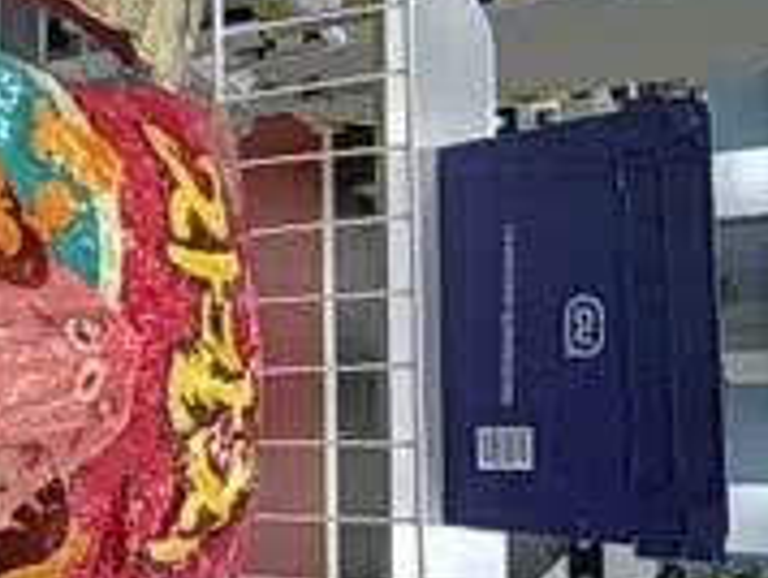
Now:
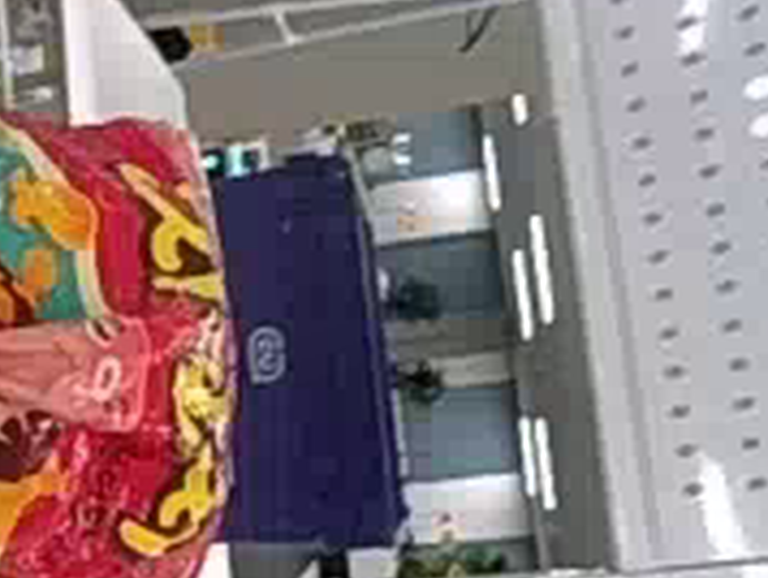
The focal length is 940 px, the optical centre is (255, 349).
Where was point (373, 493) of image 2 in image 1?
[712, 494]
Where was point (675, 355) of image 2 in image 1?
out of view
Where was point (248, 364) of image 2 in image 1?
[557, 337]
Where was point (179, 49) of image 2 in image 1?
out of view
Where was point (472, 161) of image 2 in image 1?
out of view
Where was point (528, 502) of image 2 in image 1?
out of view
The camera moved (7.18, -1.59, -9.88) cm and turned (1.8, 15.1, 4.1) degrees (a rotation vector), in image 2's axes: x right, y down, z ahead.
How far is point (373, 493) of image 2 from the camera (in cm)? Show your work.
In image 1: (712, 494)
Lens distortion: small
Without the rotation = (712, 494) rotated by (-1.8, -15.1, -4.1) degrees = (445, 489)
Shift in x = 445 - 373 = 72 px
Pixels from centre = 445 - 255 = 190 px
Depth = (focal length · move right - pixels from centre · move ahead) / shift = (940 · 7.18 - 190 · (-9.88)) / 72 = (6749.2 - (-1877.2)) / 72 = 8626.4 / 72 = 119.8 cm
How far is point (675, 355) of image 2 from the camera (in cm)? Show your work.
In image 1: out of view, so can't triangulate
Depth ≈ 38.2 cm
